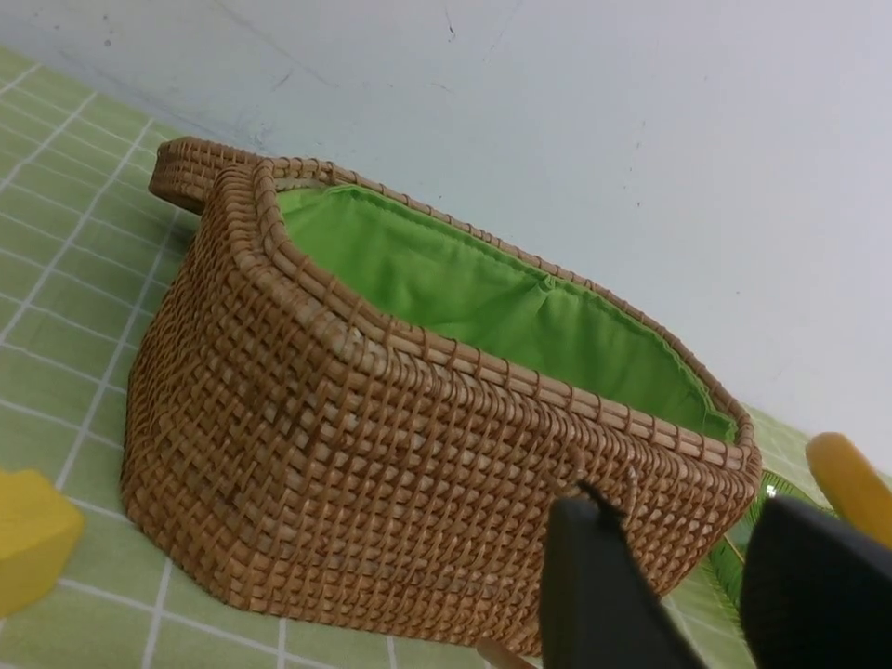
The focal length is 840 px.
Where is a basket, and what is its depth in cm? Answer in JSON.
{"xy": [405, 465], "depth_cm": 29.1}
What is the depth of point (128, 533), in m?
0.317
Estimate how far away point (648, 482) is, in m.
0.324
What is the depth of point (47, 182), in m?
0.504
